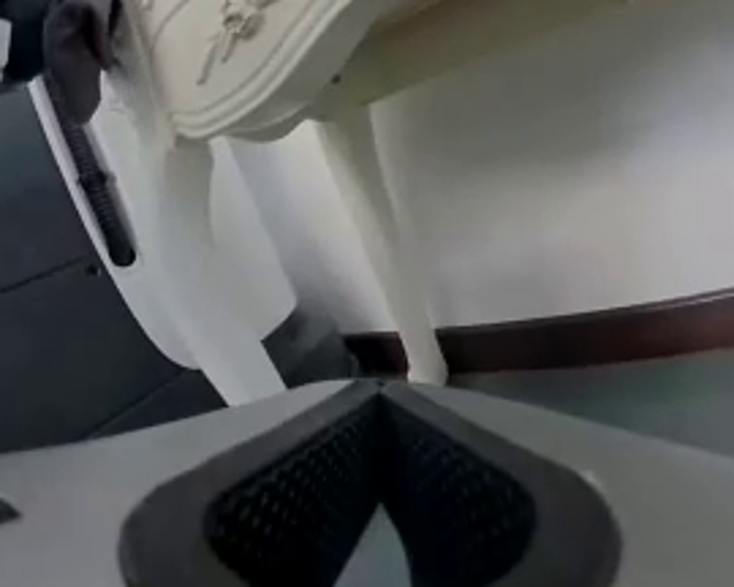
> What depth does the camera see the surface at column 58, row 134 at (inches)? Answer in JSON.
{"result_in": 16.8}
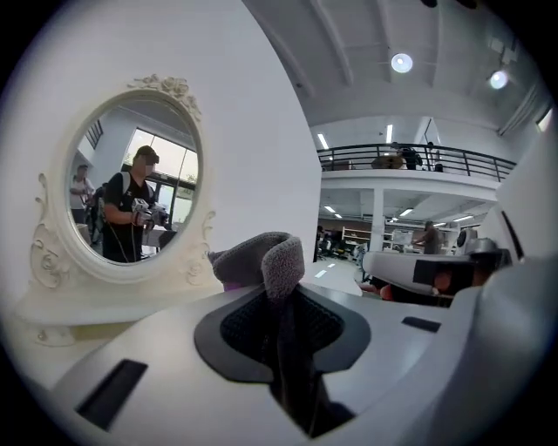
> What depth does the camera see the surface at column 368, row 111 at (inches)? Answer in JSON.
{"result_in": 108.5}
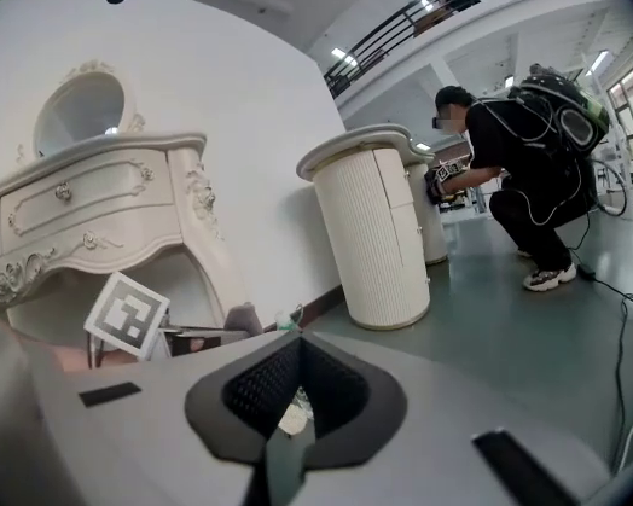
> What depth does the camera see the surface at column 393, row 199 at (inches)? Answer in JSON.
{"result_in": 24.7}
